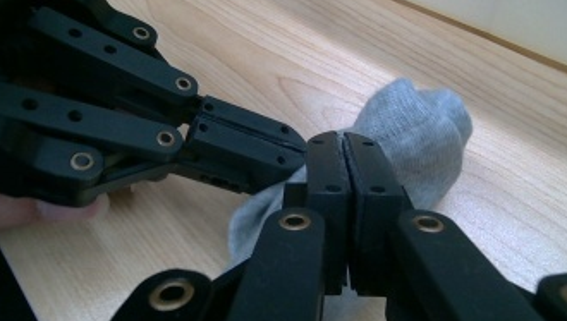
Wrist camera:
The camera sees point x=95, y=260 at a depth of 0.15 m.
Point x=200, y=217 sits 0.15 m from the camera.
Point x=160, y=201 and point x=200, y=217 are 0.02 m apart.
